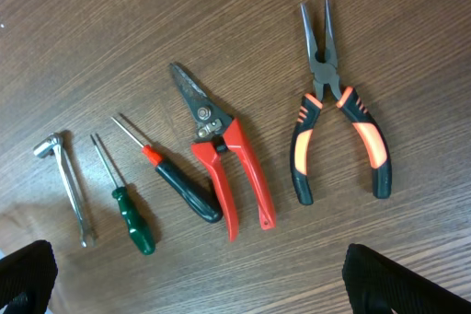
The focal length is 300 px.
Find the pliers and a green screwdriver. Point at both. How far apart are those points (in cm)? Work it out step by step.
Pliers: at (222, 137), depth ~ 27.0 cm
Green screwdriver: at (140, 232), depth ~ 29.3 cm
Offset across the image ~ 12.1 cm
Depth offset = 29.3 - 27.0 = 2.3 cm
Distance = sqrt(offset across the image**2 + depth offset**2) = sqrt(12.1**2 + 2.3**2) = 12.3 cm
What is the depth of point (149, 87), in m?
0.296
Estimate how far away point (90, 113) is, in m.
0.320
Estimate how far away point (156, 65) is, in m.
0.292
